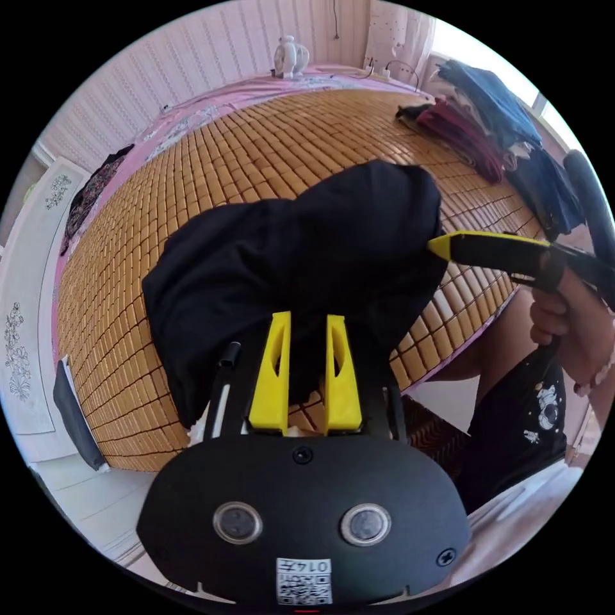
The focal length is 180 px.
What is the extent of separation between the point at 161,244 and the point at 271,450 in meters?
0.476

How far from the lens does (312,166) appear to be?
0.329 m

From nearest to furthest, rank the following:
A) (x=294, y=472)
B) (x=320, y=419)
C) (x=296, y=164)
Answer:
(x=294, y=472)
(x=320, y=419)
(x=296, y=164)

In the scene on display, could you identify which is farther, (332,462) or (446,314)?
(446,314)

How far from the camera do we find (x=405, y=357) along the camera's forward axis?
0.804ft

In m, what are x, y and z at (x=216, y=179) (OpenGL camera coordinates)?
(-0.233, 0.336, -0.341)

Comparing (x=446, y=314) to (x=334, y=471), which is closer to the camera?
(x=334, y=471)

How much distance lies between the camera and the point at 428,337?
0.248m

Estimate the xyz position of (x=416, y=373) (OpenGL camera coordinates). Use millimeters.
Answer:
(166, -92, -241)

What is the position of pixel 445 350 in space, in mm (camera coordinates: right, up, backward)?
(224, -59, -243)

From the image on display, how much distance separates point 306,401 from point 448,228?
0.427m

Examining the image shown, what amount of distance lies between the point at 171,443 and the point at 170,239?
40.6 centimetres

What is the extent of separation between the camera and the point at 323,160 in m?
0.332

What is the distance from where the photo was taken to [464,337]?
0.244 m

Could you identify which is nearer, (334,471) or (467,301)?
(334,471)

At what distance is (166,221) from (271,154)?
0.316 metres

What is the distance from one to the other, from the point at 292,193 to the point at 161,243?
32.1 cm

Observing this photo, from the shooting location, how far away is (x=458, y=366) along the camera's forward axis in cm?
49.0

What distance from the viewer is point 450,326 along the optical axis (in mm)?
248

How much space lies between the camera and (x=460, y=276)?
0.867 feet

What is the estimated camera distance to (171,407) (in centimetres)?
25.4

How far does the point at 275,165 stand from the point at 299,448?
0.493 metres

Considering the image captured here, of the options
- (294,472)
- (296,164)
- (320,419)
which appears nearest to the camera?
(294,472)
